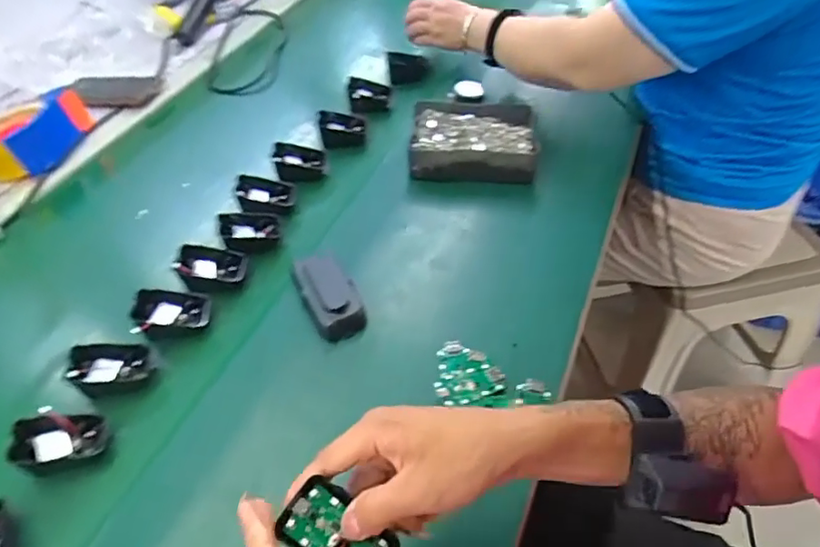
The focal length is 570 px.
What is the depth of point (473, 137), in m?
0.71
